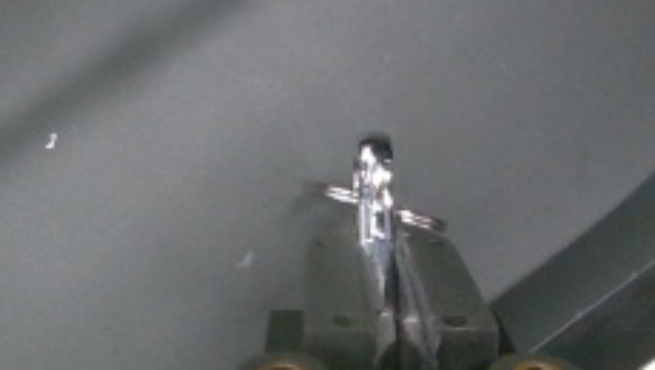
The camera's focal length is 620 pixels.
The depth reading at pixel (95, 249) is 13 centimeters.
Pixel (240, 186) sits 14 centimeters from the camera.
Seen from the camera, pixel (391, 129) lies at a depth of 14 centimeters.
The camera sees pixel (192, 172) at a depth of 14 centimeters.
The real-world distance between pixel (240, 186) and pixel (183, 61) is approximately 3 centimeters.
